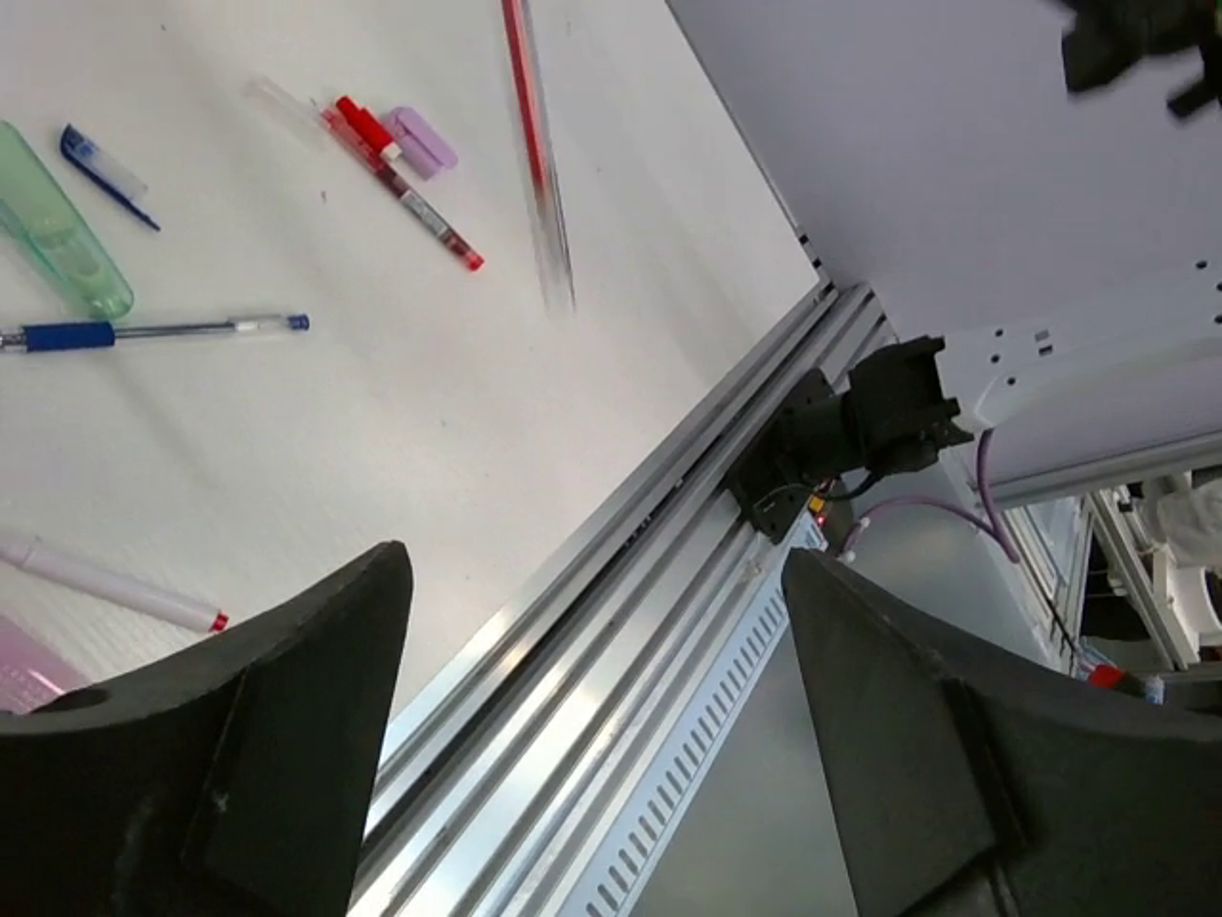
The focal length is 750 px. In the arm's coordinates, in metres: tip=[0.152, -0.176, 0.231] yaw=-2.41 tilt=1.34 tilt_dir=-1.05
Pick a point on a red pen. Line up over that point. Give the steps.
Red pen: at (384, 157)
Where the gripper would land: (243, 664)
Gap right in the picture ≈ 0.019 m
Gap up in the picture ≈ 0.277 m
Picture right, in the arm's axes = (cos(yaw), sin(yaw)) = (cos(-2.41), sin(-2.41)) = (-0.744, -0.668)
Picture up, in the arm's axes = (-sin(yaw), cos(yaw)) = (0.668, -0.744)
Move = gap right × picture right + gap up × picture up = 0.019 × (-0.744, -0.668) + 0.277 × (0.668, -0.744) = (0.171, -0.219) m
Target = tip + move = (0.152, -0.176) + (0.171, -0.219) = (0.323, -0.395) m
Distance to move = √(0.171² + (-0.219)²) = 0.278 m
Lined up already (within 0.02 m)? 0.278 ≥ 0.02, so no
